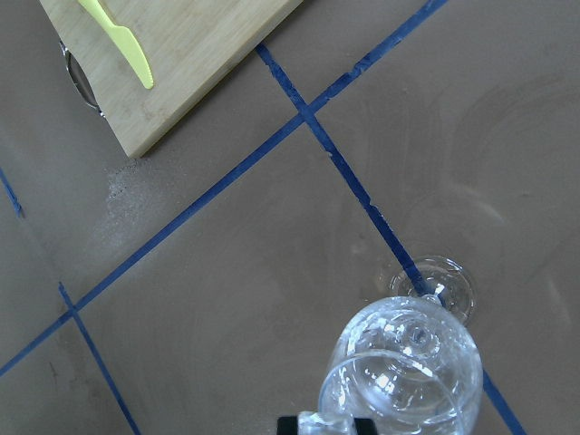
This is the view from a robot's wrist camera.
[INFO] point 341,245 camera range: 38.8 centimeters
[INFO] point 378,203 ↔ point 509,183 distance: 10.4 centimeters
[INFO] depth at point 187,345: 47.4 centimeters
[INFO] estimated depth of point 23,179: 56.1 centimeters
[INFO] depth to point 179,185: 45.7 centimeters
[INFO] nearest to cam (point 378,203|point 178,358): Point 378,203
